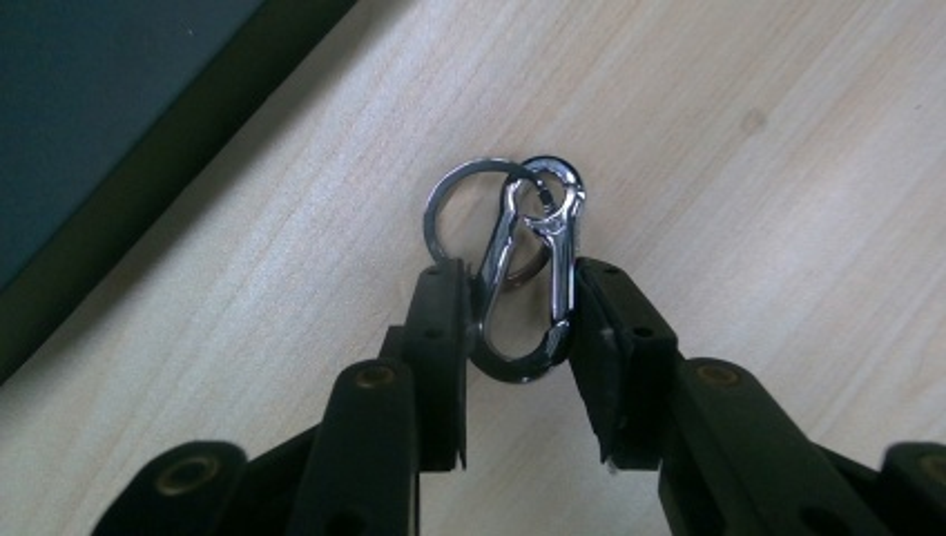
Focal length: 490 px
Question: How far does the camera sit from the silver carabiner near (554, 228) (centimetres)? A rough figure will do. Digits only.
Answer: 9

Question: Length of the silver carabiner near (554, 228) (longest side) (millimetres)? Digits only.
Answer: 48

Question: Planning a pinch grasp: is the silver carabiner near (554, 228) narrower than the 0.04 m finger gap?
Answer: yes

